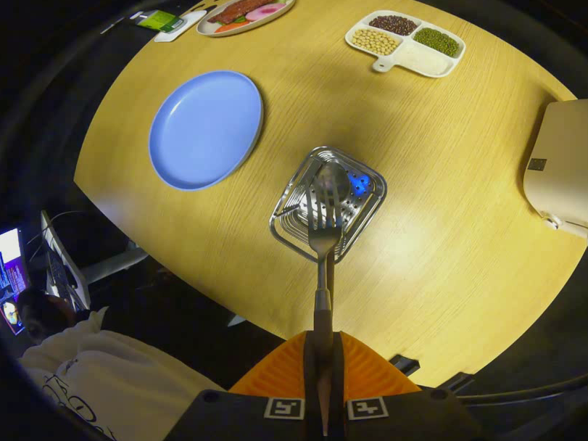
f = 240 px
pixel (197, 268) vs pixel (367, 249) closest:
pixel (367, 249)
distance between pixel (370, 404) and pixel (188, 272):
37.5 centimeters
larger camera distance pixel (245, 392) or pixel (188, 272):
pixel (188, 272)
sensor-to-pixel (203, 217) distance:
34.0 centimeters
depth reading for pixel (370, 404):
5.3 centimeters
